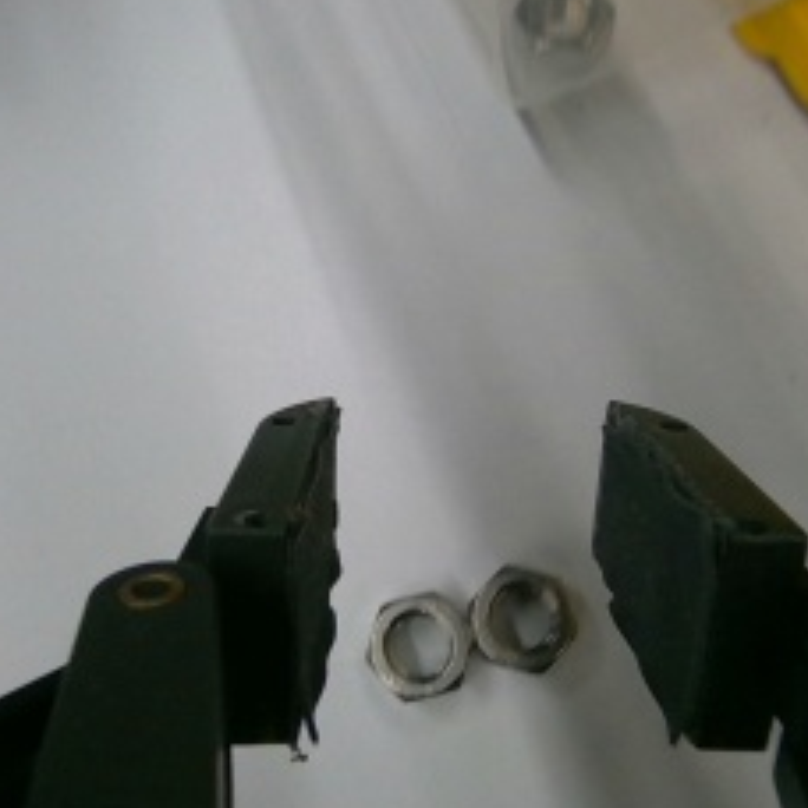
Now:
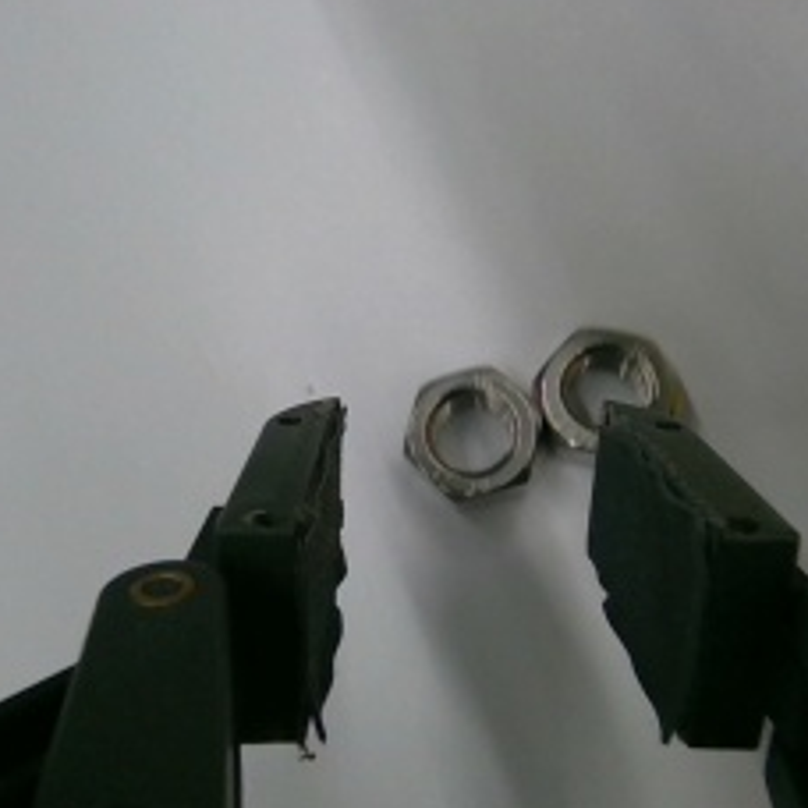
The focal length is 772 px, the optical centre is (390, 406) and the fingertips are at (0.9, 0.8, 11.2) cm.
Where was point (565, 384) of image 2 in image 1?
[492, 611]
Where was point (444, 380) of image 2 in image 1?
[399, 602]
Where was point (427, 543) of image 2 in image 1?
[384, 732]
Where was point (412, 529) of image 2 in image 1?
[375, 724]
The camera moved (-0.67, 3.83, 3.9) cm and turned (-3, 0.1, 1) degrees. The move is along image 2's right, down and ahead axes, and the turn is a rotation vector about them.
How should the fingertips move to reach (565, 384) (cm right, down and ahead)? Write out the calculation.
Same point in image 1: (492, 611)
Lens distortion: small
Corrected for the turn = (492, 611) rotated by (3, -0.1, -1) degrees = (493, 566)
Shift in y = 566 - 384 = 182 px
Pixels from centre = 566 - 406 = 160 px
Depth = (focal length × move down - pixels from centre × move ahead) / shift = (772 × 3.83 - 160 × 3.9) / 182 = (2956.76 - 624) / 182 = 2332.76 / 182 = 12.8 cm
Right of the camera = (x - centre x) × depth / focal length = (565 - 390) × 12.8 / 772 = 2.9 cm
Down from the camera = (y - centre y) × depth / focal length = (384 - 406) × 12.8 / 772 = -0.4 cm
Offset = (right, down, depth) - fingertips = (2.9, -0.4, 12.8) - (0.9, 0.8, 11.2) = (2.0, -1.2, 1.6) cm
Between the fingers? no
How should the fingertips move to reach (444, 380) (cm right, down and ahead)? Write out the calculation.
Same point in image 1: (399, 602)
Lens distortion: small
Corrected for the turn = (399, 602) rotated by (3, -0.1, -1) degrees = (401, 559)
Shift in y = 559 - 380 = 179 px
Pixels from centre = 559 - 406 = 153 px
Depth = (focal length × move down - pixels from centre × move ahead) / shift = (772 × 3.83 - 153 × 3.9) / 179 = (2956.76 - 596.7) / 179 = 2360.06 / 179 = 13.2 cm
Right of the camera = (x - centre x) × depth / focal length = (444 - 390) × 13.2 / 772 = 0.9 cm
Down from the camera = (y - centre y) × depth / focal length = (380 - 406) × 13.2 / 772 = -0.4 cm
Offset = (right, down, depth) - fingertips = (0.9, -0.4, 13.2) - (0.9, 0.8, 11.2) = (0.0, -1.2, 2.0) cm
Between the fingers? no
